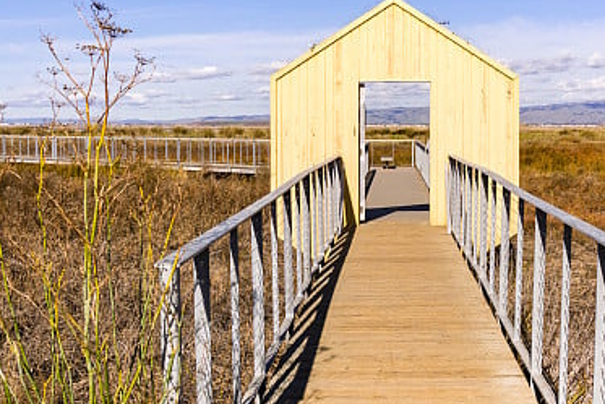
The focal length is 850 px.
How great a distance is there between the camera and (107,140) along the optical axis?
309 cm

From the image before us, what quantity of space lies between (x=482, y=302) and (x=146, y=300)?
457 cm

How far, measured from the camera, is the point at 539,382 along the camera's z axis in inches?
187

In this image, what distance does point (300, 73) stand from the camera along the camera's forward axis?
12.5m

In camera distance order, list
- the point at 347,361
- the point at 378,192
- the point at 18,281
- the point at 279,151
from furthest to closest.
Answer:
the point at 378,192 > the point at 279,151 > the point at 18,281 > the point at 347,361

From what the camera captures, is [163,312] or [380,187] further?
[380,187]

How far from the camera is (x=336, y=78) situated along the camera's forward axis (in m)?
12.3

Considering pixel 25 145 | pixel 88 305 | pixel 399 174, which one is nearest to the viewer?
pixel 88 305

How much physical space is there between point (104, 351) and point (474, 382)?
282 cm

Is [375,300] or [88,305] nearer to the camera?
[88,305]

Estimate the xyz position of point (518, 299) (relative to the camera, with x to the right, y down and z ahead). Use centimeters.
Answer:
(145, 65, 564)

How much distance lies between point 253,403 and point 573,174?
2236 cm

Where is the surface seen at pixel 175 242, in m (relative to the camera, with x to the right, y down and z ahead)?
(-1.74, 0.55, 12.13)

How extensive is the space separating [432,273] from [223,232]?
4.97 metres

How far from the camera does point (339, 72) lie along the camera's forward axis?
40.4 ft

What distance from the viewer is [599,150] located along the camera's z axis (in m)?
40.9

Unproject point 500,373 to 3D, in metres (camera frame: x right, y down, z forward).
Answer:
(1.24, 1.07, 5.28)

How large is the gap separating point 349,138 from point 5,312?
5.48 meters

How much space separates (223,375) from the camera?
6494 millimetres

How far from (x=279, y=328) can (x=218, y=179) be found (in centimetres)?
1713

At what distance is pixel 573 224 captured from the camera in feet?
13.2

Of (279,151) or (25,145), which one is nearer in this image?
(279,151)

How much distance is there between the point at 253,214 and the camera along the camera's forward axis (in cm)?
476
